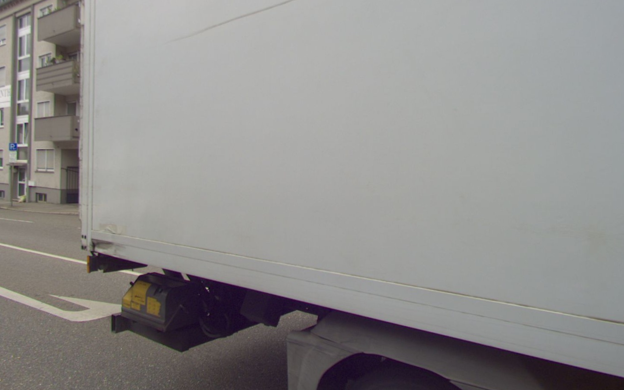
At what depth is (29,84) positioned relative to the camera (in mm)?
28117

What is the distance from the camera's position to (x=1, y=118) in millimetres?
28983

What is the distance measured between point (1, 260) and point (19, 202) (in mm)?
23181

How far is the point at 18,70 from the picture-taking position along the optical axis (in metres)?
27.4

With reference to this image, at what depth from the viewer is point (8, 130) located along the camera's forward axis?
91.2 feet

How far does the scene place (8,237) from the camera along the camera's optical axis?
10844 millimetres

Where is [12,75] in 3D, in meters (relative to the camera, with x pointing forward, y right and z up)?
(27.31, -20.11, 7.50)

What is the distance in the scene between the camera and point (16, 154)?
23826 mm

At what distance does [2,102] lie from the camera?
28.4 meters

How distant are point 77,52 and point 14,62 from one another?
103ft

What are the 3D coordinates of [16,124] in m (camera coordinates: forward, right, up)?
(27.57, -19.91, 4.44)

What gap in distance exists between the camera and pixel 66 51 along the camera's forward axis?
2873 millimetres

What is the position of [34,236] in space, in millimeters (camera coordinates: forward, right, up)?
(11243, -7493, -1058)

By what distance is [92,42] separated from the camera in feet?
8.75
